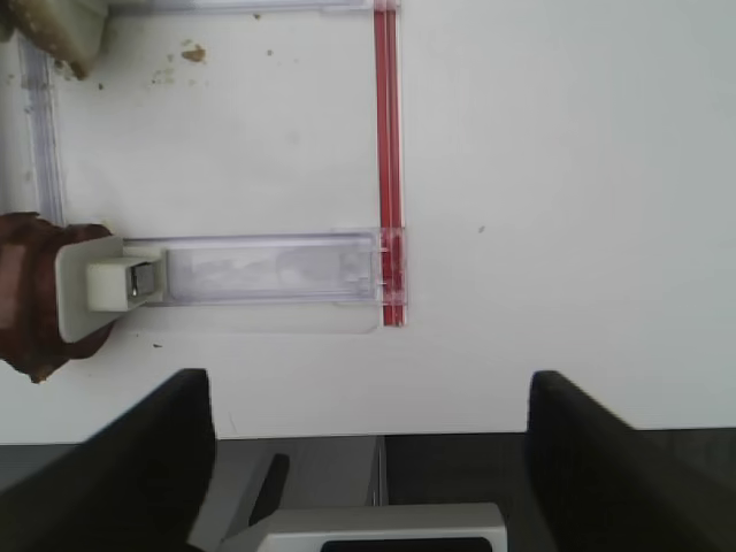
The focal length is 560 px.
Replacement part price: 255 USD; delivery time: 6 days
Operator: Work out how far the point at <447, 511> is from the point at <284, 108>. Use inches. Roughly is fine.
Robot: 8 inches
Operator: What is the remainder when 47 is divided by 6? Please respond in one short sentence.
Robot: The remainder is 5.
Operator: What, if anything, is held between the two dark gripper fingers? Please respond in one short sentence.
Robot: The gripper is not holding anything between its fingers.
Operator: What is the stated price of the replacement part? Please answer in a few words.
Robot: 255 USD
Operator: For the log: distance between the point at <679, 491> and the spot seen at <29, 299>? Use inches. Roughly is fine.
Robot: 9 inches
Operator: Along the viewing direction, how far away is the point at <284, 108>? Use inches. Roughly is fine.
Robot: 11 inches
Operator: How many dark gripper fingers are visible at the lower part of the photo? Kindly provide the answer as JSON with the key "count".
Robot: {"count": 2}
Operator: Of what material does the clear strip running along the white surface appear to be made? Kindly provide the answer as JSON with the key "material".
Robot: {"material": "plastic"}
Operator: Tell me how far into the scene the spot seen at <29, 299> sits, measured from the camera. Use inches. Roughly is fine.
Robot: 9 inches
